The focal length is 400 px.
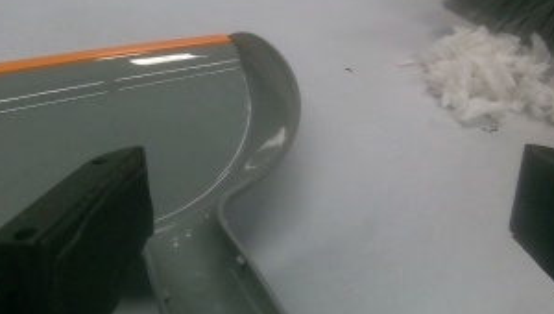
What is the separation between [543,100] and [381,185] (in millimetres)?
166

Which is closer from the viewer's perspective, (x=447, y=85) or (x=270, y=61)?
(x=270, y=61)

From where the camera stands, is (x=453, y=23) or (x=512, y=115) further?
(x=453, y=23)

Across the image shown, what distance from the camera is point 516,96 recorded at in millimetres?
270

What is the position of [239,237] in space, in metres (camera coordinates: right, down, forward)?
(-0.015, 0.033, 0.168)

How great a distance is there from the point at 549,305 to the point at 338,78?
6.47 inches

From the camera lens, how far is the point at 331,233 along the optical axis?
176 millimetres

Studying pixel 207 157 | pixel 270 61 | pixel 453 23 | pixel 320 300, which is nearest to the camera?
pixel 320 300

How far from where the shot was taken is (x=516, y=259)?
18.1 centimetres

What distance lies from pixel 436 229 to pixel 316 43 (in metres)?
0.159

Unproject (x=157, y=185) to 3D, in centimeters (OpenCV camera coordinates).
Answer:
(-5.1, 1.2, 17.6)

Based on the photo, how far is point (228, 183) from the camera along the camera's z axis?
18.0cm

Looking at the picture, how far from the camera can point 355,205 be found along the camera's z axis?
0.619ft

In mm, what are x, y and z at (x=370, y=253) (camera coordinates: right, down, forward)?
(40, 41, 172)

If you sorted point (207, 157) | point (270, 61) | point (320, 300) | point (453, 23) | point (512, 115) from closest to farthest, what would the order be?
1. point (320, 300)
2. point (207, 157)
3. point (270, 61)
4. point (512, 115)
5. point (453, 23)

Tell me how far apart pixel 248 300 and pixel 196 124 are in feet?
0.362

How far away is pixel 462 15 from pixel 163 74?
287mm

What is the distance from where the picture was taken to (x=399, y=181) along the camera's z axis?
0.204 metres

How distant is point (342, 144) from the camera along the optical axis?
8.50 inches

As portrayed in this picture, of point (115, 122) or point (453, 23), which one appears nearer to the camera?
point (115, 122)

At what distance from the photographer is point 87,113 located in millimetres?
197

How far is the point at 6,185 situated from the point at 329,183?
138mm

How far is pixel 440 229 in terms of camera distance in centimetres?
18.6
